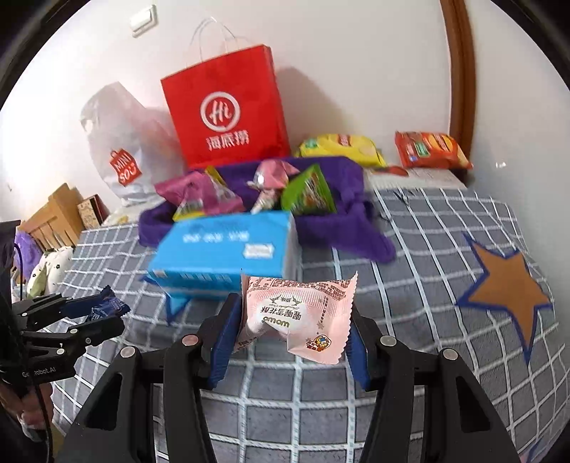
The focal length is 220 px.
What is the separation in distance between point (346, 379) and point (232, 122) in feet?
1.468

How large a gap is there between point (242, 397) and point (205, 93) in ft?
1.564

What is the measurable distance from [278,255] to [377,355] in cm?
13.0

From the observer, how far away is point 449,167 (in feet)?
1.302

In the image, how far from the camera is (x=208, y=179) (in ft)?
0.927

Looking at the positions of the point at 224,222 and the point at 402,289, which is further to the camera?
the point at 224,222

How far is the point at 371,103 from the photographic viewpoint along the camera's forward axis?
1.411 ft

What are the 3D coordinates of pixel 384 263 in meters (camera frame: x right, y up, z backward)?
(0.108, -0.023, -0.233)

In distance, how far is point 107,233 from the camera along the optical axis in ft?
1.203

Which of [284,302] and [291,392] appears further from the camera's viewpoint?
[291,392]

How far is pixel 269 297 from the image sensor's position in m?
0.106

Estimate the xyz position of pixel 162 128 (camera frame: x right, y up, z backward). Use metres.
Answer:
(-0.310, 0.278, -0.418)

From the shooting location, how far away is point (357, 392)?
0.137 m

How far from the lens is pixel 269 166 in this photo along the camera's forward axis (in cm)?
34.9

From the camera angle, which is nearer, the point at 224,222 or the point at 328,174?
the point at 224,222

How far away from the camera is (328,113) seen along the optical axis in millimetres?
460

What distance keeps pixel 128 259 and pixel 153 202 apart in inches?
8.12
